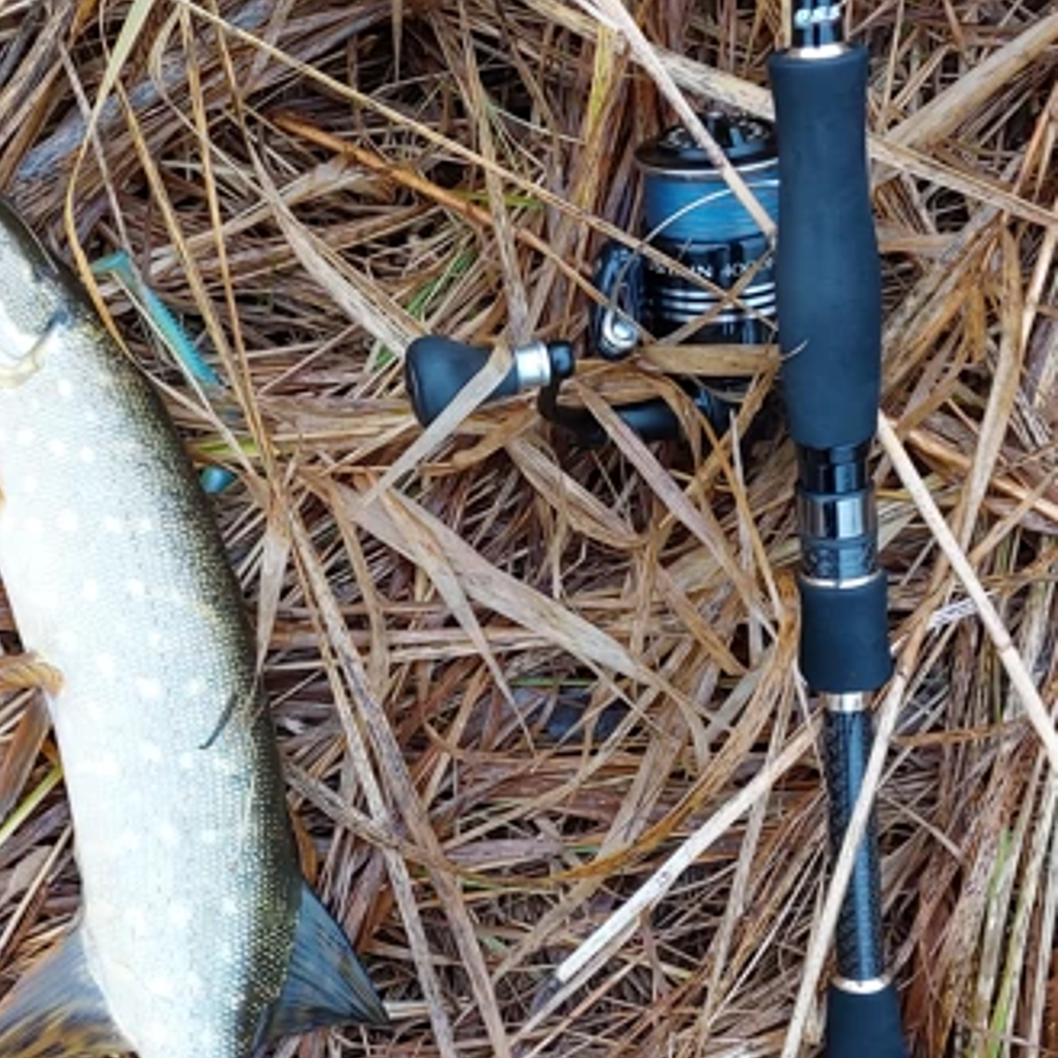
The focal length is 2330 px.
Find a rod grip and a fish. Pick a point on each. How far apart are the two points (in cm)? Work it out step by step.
Rod grip: at (824, 249), depth ≈ 58.3 cm
Fish: at (123, 747), depth ≈ 64.8 cm
Difference across the image ≈ 22.2 cm
Depth difference = 64.8 - 58.3 = 6.5 cm
Straight-line distance = √(difference across the image² + depth difference²) = √(22.2² + 6.5²) = 23.1 cm
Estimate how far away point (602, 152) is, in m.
0.675
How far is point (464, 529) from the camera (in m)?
0.702
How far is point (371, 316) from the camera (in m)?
0.683
